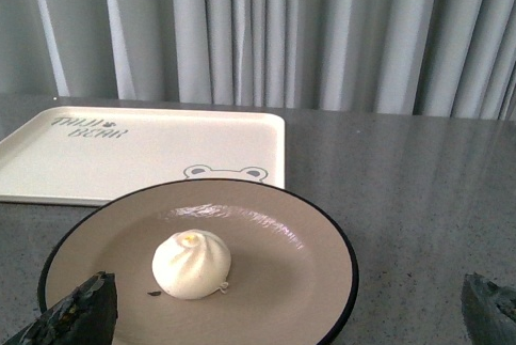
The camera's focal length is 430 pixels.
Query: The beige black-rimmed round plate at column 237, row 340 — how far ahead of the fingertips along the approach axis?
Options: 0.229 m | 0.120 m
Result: 0.120 m
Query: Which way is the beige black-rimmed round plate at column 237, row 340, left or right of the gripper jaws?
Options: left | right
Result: left
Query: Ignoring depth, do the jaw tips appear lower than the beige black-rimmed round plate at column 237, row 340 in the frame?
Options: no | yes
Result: no
